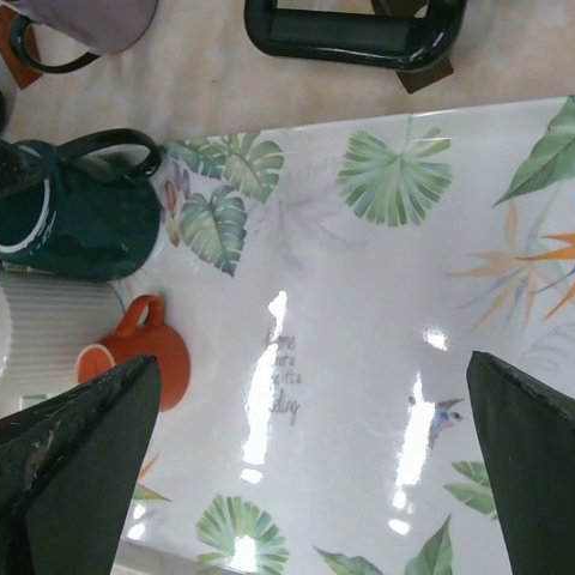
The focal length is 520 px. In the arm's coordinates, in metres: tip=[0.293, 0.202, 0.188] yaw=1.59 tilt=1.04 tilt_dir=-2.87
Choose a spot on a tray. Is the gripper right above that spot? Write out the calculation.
Tray: at (392, 242)
Going straight down, the gripper lands at: (433, 358)
Gap right in the image ~ -0.024 m
Gap up in the image ~ 0.069 m
Image right, in the arm's axes = (cos(yaw), sin(yaw)) = (cos(1.59), sin(1.59)) = (-0.019, 1.000)
Image up, in the arm's axes = (-sin(yaw), cos(yaw)) = (-1.000, -0.019)
Move = gap right * image right + gap up * image up = -0.024 * (-0.019, 1.000) + 0.069 * (-1.000, -0.019) = (-0.069, -0.025) m
New position = tip + move = (0.293, 0.202) + (-0.069, -0.025) = (0.224, 0.177) m
Distance to move = sqrt((-0.069)**2 + (-0.025)**2) = 0.073 m
Lined up (within 0.02 m)? 0.073 >= 0.02, so no
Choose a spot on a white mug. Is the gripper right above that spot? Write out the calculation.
White mug: at (14, 322)
Going straight down, the gripper lands at: (433, 358)
Gap right in the image ~ -0.239 m
Gap up in the image ~ 0.022 m
Image right, in the arm's axes = (cos(yaw), sin(yaw)) = (cos(1.59), sin(1.59)) = (-0.019, 1.000)
Image up, in the arm's axes = (-sin(yaw), cos(yaw)) = (-1.000, -0.019)
Move = gap right * image right + gap up * image up = -0.239 * (-0.019, 1.000) + 0.022 * (-1.000, -0.019) = (-0.017, -0.239) m
New position = tip + move = (0.293, 0.202) + (-0.017, -0.239) = (0.276, -0.037) m
Distance to move = sqrt((-0.017)**2 + (-0.239)**2) = 0.240 m
Lined up (within 0.02 m)? 0.240 >= 0.02, so no
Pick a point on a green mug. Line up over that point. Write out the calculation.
Green mug: at (71, 227)
Going straight down, the gripper lands at: (433, 358)
Gap right in the image ~ -0.212 m
Gap up in the image ~ 0.082 m
Image right, in the arm's axes = (cos(yaw), sin(yaw)) = (cos(1.59), sin(1.59)) = (-0.019, 1.000)
Image up, in the arm's axes = (-sin(yaw), cos(yaw)) = (-1.000, -0.019)
Move = gap right * image right + gap up * image up = -0.212 * (-0.019, 1.000) + 0.082 * (-1.000, -0.019) = (-0.078, -0.214) m
New position = tip + move = (0.293, 0.202) + (-0.078, -0.214) = (0.215, -0.012) m
Distance to move = sqrt((-0.078)**2 + (-0.214)**2) = 0.228 m
Lined up before moving (within 0.02 m)? 0.228 >= 0.02, so no
